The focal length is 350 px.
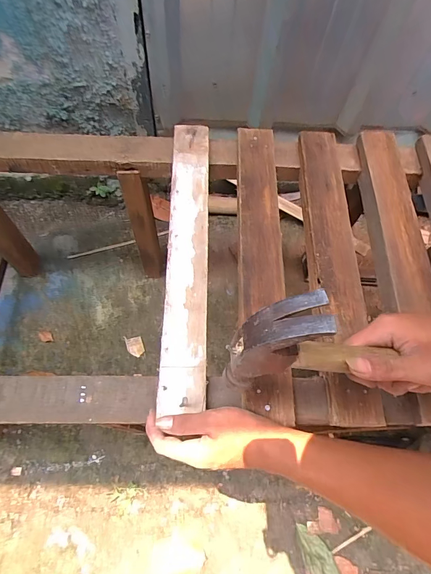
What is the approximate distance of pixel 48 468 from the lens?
0.754 metres

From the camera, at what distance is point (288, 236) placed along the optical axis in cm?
101.9

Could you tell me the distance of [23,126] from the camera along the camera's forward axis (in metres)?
0.925

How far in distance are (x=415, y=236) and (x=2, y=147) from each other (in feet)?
2.147

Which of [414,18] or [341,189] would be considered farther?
[414,18]

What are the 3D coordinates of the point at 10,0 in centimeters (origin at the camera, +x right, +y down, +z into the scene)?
(-39.4, -55.0, 67.4)

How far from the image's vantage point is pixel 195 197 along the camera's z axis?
1.718 feet

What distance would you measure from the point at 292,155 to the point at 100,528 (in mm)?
811

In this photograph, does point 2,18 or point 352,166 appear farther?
point 2,18

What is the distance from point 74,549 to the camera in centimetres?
69.9

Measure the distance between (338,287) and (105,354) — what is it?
605 millimetres

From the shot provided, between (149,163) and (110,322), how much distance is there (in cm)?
45.0

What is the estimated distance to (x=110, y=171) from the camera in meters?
0.594

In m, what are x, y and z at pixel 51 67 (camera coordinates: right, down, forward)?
(-0.369, -0.494, 0.791)

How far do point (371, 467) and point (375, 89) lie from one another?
94.7 cm

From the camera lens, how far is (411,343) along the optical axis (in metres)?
0.300

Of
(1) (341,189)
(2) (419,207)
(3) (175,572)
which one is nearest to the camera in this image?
(1) (341,189)

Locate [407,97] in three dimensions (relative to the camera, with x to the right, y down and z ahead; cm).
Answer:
(49.1, -48.3, 89.7)

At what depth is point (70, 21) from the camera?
27.57 inches

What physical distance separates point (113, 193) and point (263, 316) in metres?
0.875

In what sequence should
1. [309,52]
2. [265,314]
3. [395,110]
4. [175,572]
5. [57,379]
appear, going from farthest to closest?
[395,110] → [309,52] → [175,572] → [57,379] → [265,314]

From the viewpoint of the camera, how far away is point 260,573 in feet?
2.261

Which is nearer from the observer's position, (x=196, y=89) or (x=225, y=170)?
(x=225, y=170)
